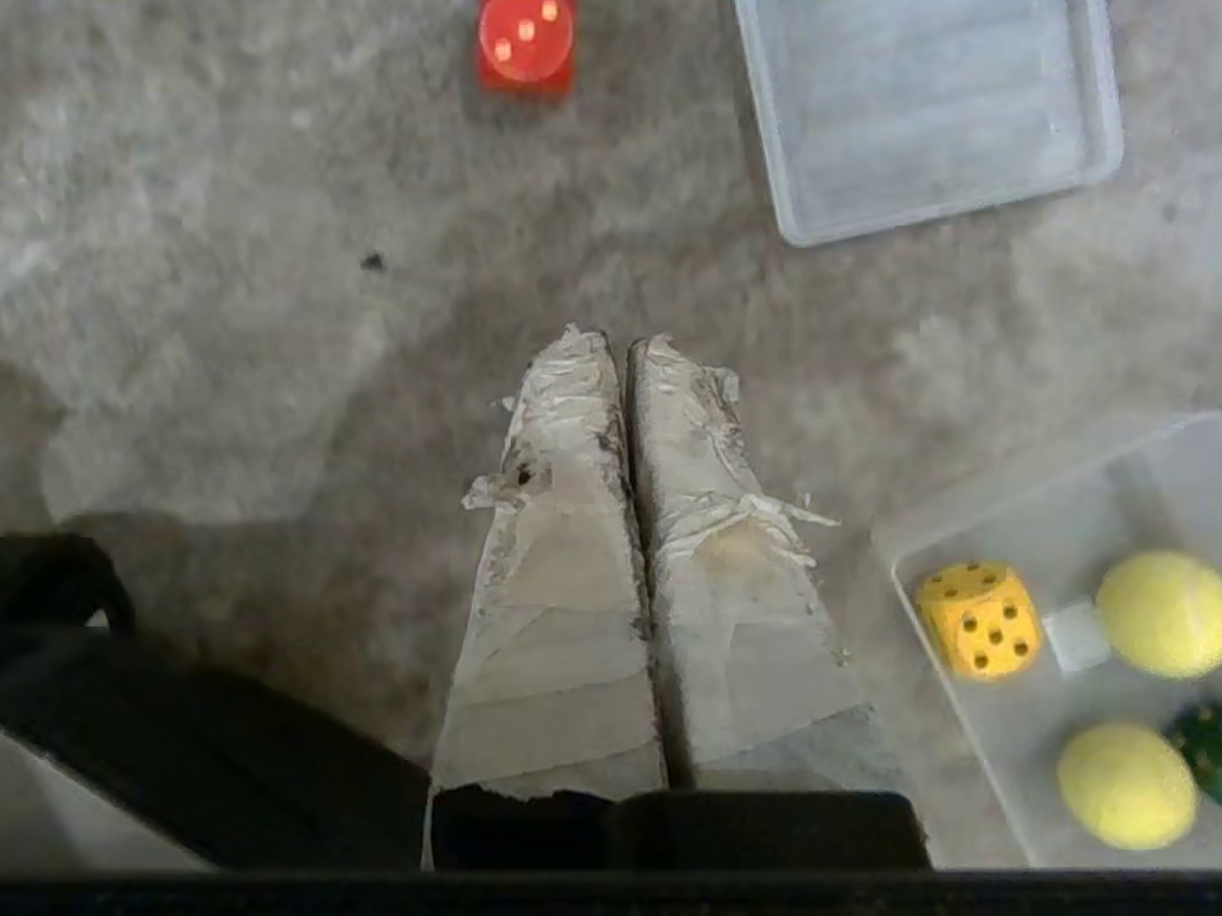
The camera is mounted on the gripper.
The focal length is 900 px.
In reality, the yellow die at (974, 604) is 5.5 cm wide.
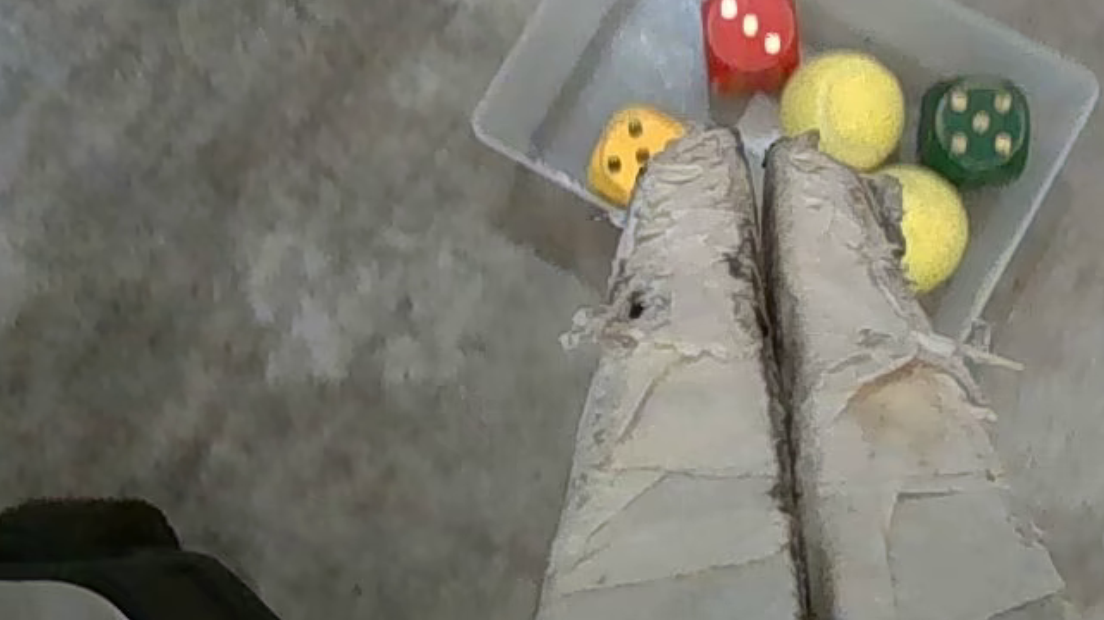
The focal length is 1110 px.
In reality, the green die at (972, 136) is 5.5 cm wide.
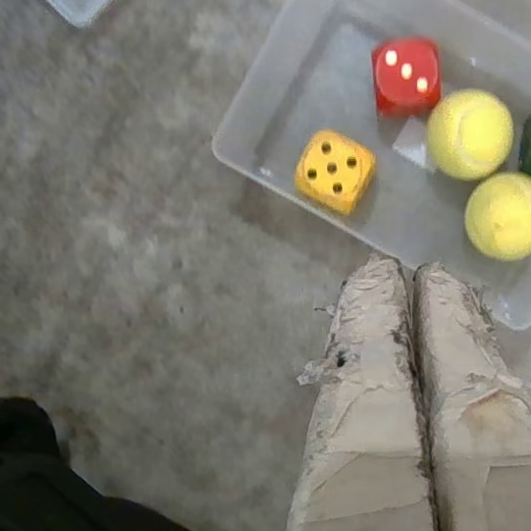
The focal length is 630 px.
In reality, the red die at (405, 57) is 4.7 cm wide.
